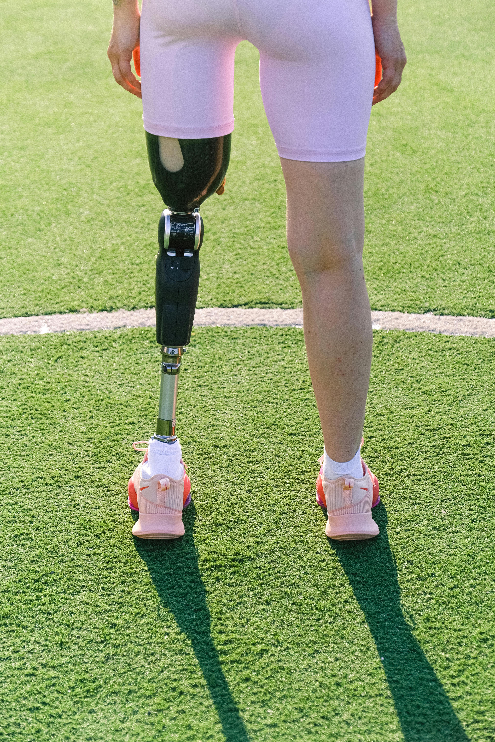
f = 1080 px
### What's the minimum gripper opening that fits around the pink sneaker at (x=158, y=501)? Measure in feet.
Maybe 0.3ft.

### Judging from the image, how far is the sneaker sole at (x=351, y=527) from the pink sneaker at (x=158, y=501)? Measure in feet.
Around 0.9ft.

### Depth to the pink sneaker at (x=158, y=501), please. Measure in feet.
I'd estimate 5.1ft.

